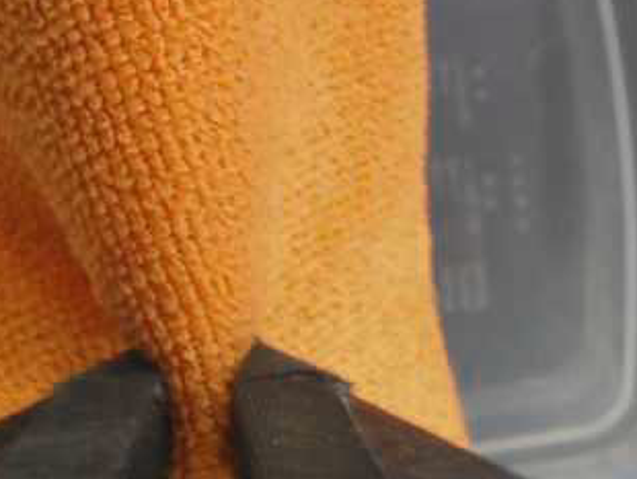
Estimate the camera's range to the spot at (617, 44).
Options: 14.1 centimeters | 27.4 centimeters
27.4 centimeters
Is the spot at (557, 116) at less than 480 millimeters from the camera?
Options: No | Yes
Yes
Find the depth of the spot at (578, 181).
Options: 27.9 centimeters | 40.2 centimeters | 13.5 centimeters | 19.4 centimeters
27.9 centimeters
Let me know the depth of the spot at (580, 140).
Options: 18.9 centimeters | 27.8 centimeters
27.8 centimeters
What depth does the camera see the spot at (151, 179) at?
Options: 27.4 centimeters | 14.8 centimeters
14.8 centimeters
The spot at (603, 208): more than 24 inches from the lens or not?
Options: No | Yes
No
